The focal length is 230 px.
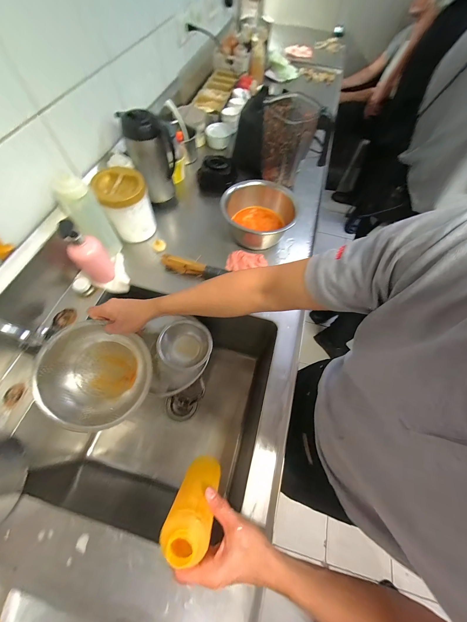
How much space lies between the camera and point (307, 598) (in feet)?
0.957

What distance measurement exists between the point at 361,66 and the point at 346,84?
4.52 inches

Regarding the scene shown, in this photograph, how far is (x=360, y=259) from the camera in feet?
0.850

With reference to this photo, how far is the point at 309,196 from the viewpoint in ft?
2.836

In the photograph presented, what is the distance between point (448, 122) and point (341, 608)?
97.4 centimetres

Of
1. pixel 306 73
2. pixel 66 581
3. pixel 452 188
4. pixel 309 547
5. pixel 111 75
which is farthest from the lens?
pixel 306 73

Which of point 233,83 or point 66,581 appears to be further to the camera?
point 233,83

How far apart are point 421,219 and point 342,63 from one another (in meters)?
1.937

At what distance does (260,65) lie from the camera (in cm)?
119.8

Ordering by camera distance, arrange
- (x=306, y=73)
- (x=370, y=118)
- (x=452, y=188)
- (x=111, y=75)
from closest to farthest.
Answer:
(x=452, y=188) → (x=111, y=75) → (x=306, y=73) → (x=370, y=118)

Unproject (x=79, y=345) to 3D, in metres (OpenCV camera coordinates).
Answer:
(-0.350, 0.078, 0.518)

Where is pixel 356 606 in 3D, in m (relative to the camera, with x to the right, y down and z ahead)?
(0.155, 0.374, 0.288)

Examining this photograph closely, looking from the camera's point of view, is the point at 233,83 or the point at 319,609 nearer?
the point at 319,609

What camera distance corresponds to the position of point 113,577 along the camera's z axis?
0.397m

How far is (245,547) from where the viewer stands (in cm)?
31.0

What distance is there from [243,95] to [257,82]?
8.28 inches

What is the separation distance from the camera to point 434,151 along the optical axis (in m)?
0.629

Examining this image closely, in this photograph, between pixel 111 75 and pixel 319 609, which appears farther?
pixel 111 75

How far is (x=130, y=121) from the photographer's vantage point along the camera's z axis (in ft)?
2.045

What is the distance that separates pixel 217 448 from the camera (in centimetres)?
80.5

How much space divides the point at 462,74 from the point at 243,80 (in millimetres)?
1002

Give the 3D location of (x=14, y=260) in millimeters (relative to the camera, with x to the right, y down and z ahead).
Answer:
(-528, -122, 551)

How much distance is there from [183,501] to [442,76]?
3.471 ft
